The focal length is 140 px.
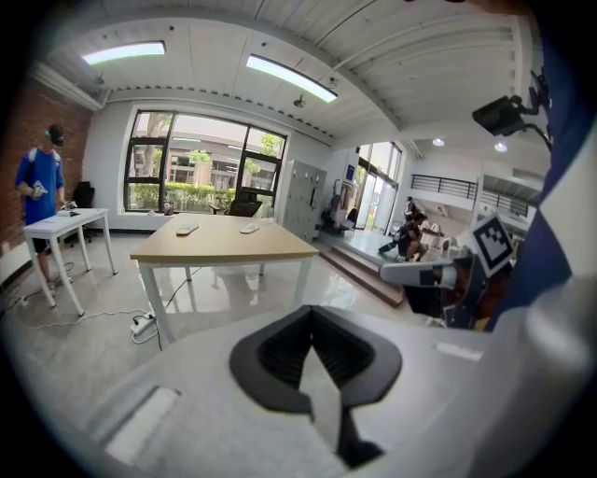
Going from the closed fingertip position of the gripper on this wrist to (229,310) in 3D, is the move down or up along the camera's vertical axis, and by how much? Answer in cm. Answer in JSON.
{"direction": "down", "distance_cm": 61.6}

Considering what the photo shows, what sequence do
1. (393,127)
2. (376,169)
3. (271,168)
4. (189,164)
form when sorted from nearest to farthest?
(393,127) < (189,164) < (271,168) < (376,169)

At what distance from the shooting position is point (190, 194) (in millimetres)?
2484

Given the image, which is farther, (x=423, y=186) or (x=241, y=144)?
(x=423, y=186)

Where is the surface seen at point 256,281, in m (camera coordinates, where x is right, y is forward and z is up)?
(-0.561, 1.586, -0.553)

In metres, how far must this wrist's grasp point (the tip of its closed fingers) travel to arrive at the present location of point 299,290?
0.917

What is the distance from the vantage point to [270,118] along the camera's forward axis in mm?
2377

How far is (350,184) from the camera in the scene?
3.774 metres

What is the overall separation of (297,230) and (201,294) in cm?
235.2

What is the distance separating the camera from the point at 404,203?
5.967 meters

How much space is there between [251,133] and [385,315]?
13.375 feet

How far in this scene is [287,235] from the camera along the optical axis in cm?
109.5

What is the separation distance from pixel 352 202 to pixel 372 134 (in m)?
2.102

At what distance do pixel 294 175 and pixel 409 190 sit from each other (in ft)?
20.995

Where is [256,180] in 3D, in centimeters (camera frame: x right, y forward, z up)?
(-112.0, 313.3, 131.1)

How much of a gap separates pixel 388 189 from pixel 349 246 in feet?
14.366

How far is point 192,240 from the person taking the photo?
638 mm

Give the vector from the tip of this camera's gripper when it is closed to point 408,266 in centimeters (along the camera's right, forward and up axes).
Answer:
(12.3, 4.1, 1.4)

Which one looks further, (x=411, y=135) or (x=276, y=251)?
(x=411, y=135)

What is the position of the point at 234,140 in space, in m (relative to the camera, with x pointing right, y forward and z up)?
(-1.538, 2.576, 2.110)

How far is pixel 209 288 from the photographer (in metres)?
1.245

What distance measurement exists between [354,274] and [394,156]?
21.082 feet

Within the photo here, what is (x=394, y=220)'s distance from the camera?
5868 mm

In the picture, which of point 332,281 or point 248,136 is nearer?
point 332,281

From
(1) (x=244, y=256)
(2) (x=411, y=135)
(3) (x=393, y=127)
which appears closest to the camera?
(1) (x=244, y=256)

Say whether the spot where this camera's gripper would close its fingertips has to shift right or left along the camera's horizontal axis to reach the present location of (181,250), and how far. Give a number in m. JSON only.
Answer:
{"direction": "left", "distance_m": 0.561}

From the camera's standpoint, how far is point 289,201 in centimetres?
289.9
